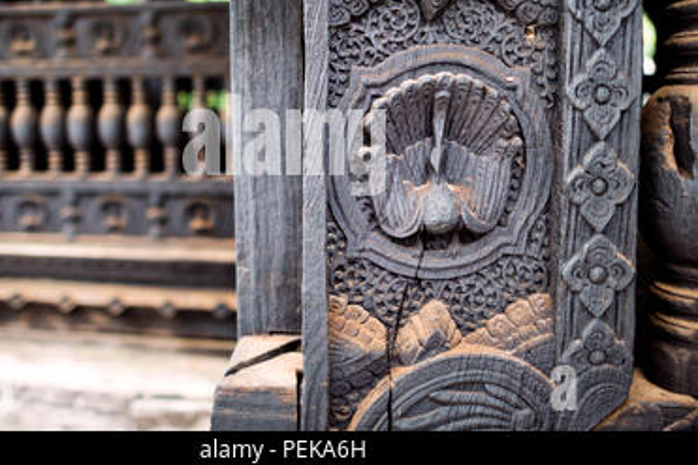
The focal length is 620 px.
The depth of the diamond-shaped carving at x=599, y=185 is 0.768m.
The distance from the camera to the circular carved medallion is 0.791m.
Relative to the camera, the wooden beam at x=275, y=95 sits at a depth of 0.829m.
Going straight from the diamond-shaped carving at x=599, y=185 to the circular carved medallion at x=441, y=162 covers 0.193m.
